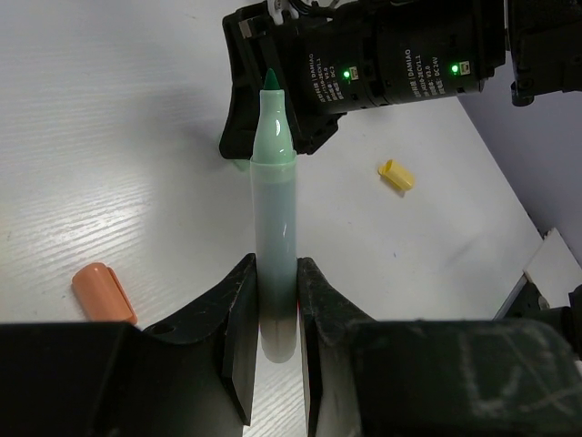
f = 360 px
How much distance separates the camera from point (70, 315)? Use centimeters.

21.1 centimeters

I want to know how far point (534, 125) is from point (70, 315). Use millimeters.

736 millimeters

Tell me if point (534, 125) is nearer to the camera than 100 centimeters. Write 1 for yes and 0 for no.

1

